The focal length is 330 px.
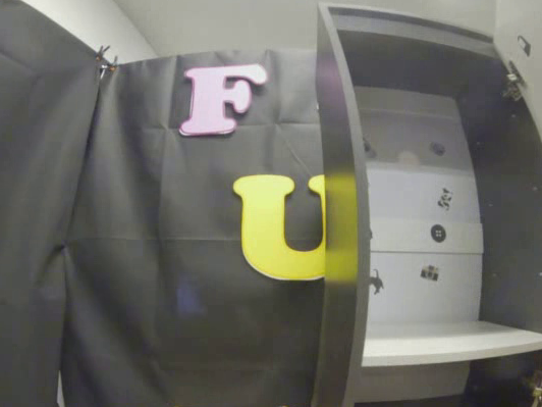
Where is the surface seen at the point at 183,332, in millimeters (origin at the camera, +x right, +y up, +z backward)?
(-252, -435, -877)

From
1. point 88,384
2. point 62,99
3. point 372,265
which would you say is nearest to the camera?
point 372,265

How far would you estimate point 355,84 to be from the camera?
0.843 metres

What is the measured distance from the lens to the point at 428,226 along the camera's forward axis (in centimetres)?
72.5

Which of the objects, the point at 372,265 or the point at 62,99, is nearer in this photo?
the point at 372,265

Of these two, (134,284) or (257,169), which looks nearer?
(134,284)

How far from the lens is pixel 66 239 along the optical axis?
96.7cm

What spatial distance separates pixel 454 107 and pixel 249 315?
946mm

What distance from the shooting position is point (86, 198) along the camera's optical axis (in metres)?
1.023

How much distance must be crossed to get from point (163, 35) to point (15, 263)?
2.866 meters

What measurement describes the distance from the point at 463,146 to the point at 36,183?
131.0 centimetres

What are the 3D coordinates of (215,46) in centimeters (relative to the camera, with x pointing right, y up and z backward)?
(-44.9, 178.7, -286.6)

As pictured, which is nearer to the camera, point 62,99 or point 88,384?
point 88,384

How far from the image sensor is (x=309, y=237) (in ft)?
3.113

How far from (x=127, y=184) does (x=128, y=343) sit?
2.023ft

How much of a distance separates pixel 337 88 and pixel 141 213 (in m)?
0.773

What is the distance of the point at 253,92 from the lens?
1.190 m

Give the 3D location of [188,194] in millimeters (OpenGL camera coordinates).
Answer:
(-263, 37, -1030)

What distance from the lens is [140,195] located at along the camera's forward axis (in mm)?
1037

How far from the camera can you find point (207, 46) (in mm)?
2865

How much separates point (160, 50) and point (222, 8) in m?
0.904

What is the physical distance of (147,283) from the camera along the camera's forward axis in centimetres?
92.2

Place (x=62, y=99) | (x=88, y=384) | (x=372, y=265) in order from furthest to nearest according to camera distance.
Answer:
(x=62, y=99)
(x=88, y=384)
(x=372, y=265)
